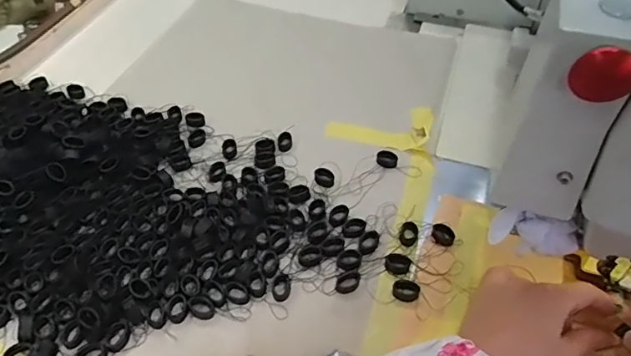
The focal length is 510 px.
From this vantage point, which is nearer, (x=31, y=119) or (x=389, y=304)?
(x=389, y=304)

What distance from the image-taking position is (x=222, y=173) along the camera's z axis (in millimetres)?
490

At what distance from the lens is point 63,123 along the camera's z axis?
51.2 cm

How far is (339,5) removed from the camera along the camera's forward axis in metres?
0.737

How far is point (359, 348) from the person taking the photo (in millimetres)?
382

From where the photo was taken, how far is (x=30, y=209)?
456 millimetres

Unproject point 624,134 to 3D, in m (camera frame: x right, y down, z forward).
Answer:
(0.150, -0.021, 0.247)

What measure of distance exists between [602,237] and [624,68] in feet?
0.412

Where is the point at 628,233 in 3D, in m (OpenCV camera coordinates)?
(0.179, 0.032, 0.290)

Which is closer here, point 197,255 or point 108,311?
point 108,311

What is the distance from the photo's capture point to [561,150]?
0.273 m

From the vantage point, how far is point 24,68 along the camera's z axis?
58.9cm

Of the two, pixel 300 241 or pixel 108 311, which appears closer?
pixel 108 311

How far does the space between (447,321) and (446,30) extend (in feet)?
1.367

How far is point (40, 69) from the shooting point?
1.943 feet

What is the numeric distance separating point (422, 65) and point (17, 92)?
18.15 inches

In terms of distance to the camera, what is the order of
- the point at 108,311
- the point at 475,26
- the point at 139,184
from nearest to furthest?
the point at 108,311
the point at 139,184
the point at 475,26

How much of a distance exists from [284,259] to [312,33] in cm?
36.5

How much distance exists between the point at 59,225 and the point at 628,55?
0.440 m

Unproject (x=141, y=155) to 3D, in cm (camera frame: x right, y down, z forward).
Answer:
(-17.0, -2.2, 49.6)

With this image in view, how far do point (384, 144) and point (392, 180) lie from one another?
0.164ft

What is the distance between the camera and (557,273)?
0.420 m

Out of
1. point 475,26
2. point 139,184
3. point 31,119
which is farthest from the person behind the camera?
point 475,26
